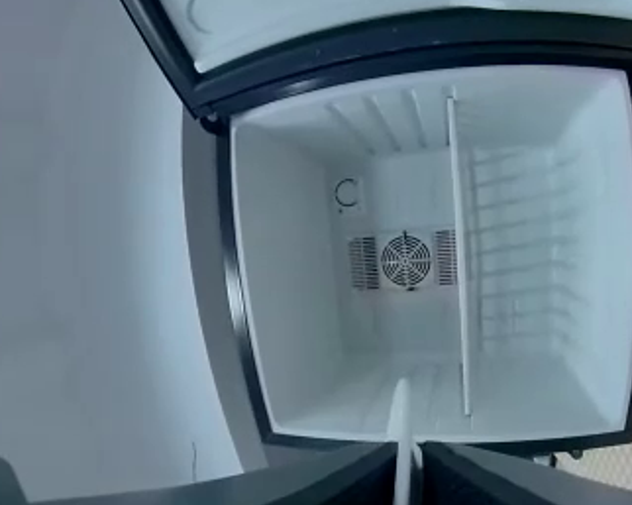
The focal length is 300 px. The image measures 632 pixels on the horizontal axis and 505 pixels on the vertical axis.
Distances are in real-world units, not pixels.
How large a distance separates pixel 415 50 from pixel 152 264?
5.600ft

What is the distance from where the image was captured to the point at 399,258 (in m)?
0.48

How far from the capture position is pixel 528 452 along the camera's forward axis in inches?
8.52

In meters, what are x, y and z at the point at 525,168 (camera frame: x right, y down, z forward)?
(0.315, -0.147, 0.387)

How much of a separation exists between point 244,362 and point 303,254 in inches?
6.80

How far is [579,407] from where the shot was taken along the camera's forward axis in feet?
0.72

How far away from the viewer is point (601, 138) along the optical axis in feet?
0.73

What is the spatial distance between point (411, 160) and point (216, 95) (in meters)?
0.30

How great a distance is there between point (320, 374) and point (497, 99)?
1.424 ft

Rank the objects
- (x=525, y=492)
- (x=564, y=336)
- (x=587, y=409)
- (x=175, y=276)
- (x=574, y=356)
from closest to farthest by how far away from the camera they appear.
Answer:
(x=525, y=492) < (x=587, y=409) < (x=574, y=356) < (x=564, y=336) < (x=175, y=276)

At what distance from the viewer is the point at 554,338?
0.36 metres

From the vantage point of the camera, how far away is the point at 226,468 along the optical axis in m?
1.54

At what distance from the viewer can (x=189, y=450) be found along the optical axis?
1.67m

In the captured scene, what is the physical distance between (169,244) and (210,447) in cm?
114.7

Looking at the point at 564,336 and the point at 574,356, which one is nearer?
the point at 574,356

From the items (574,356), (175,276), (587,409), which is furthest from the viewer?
(175,276)

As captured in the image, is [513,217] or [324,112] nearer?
[324,112]

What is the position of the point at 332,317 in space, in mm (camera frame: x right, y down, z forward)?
(26, 111, 510)

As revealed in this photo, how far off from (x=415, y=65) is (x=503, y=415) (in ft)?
1.26

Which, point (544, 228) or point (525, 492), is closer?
point (525, 492)

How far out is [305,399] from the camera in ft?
1.27

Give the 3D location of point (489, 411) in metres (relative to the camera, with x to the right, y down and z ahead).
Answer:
(0.197, 0.188, 0.275)

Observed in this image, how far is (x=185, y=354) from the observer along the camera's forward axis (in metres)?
1.56
